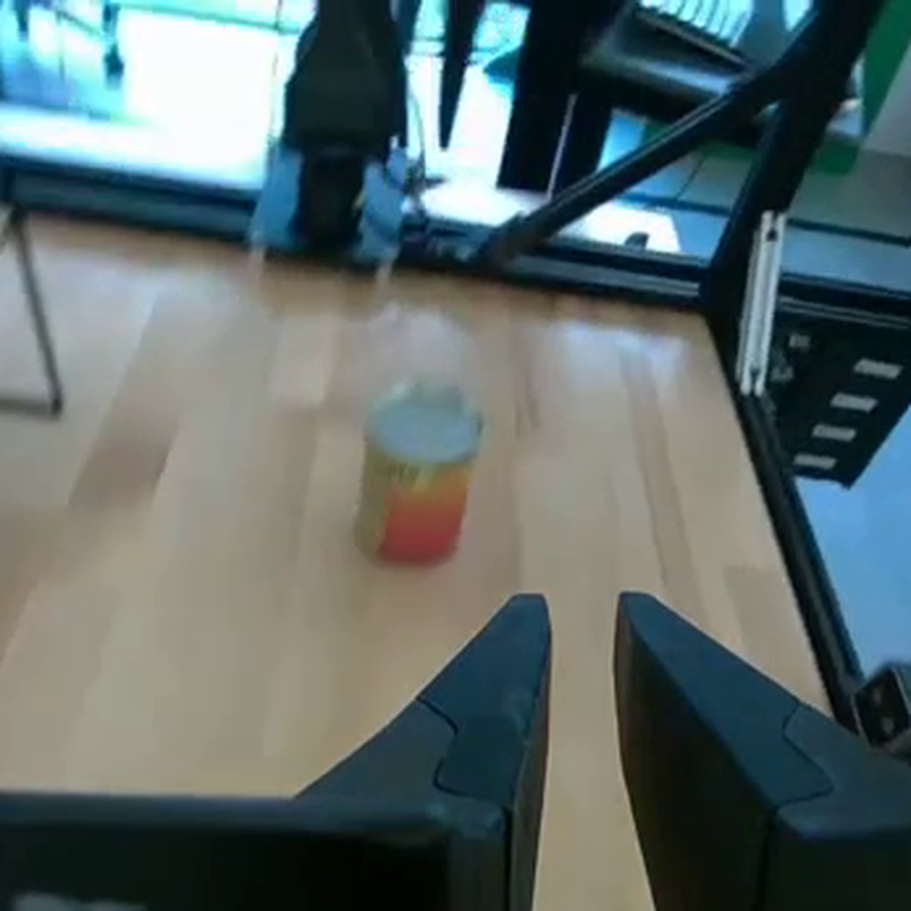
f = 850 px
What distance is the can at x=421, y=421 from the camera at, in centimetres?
47.9 centimetres
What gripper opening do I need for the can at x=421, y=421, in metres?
0.059 metres
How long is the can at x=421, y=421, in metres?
0.111 metres
